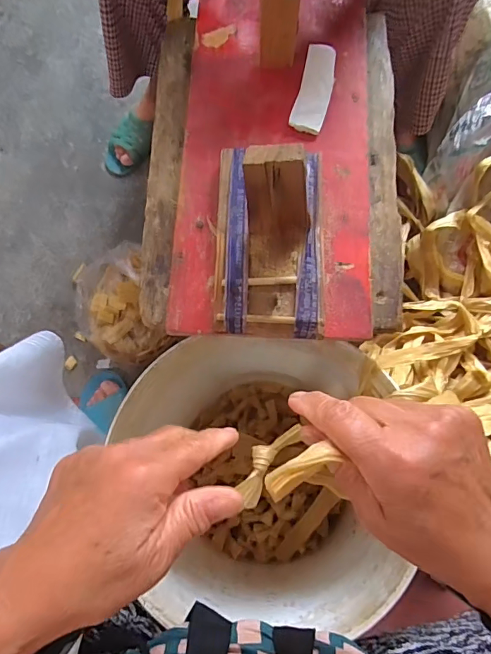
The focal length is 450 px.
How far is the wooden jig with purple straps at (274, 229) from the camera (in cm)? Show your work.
Endpoints: (268, 144), (268, 337)
Real size ≈ 14.4 cm
Size in pixels = 337 − 144 = 193 px
Distance from the camera = focal length × real size ÷ size in pixels = 450 × 14.4 ÷ 193 = 33.6 cm
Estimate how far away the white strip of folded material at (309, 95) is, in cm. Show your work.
Endpoints: (327, 45), (303, 132)
Real size ≈ 8.5 cm
Size in pixels = √((327 − 303)² + (132 − 45)²) = 90 px
Distance from the camera = focal length × real size ÷ size in pixels = 450 × 8.5 ÷ 90 = 42.5 cm
